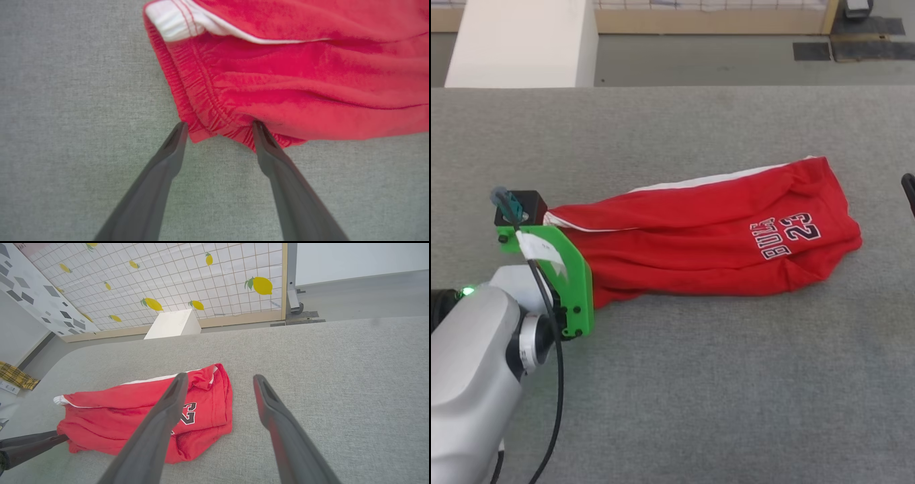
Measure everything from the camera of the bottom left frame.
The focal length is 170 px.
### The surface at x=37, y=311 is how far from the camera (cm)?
113.8 centimeters

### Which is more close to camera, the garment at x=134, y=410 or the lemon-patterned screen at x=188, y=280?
the garment

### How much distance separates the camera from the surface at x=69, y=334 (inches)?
51.6 inches

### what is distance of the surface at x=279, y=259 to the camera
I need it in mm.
628 millimeters

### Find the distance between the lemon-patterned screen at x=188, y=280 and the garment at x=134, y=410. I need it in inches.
26.9 inches

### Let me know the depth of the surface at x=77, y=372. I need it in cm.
43.2 centimeters

